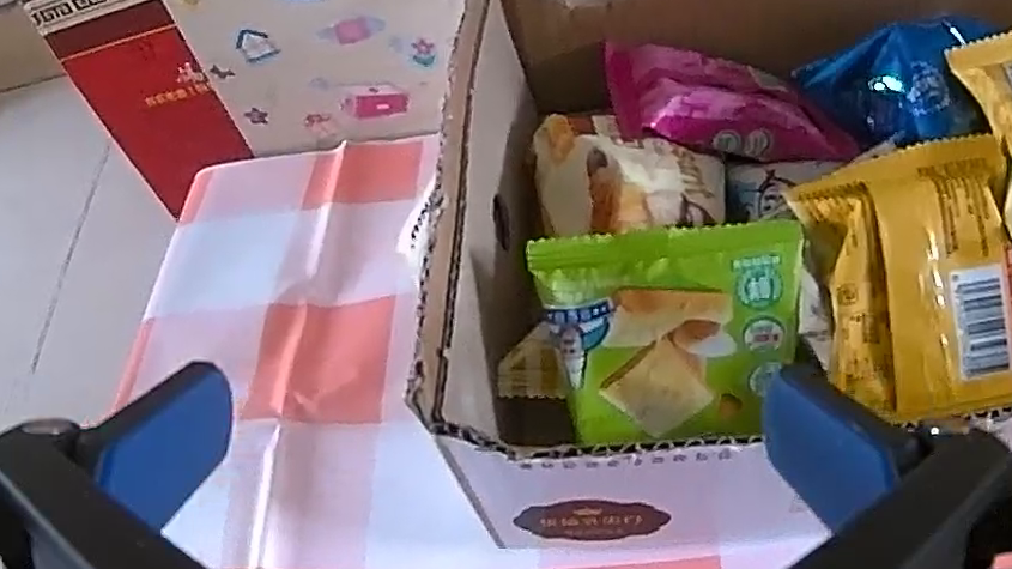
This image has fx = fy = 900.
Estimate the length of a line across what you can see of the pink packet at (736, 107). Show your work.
True size ≈ 8.2 cm
Opposite edges: (608, 86), (830, 123)
Size in pixels = √((830 - 608)² + (123 - 86)²) = 225 px
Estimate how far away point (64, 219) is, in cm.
85.2
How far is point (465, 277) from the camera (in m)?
0.237
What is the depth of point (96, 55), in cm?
60.2
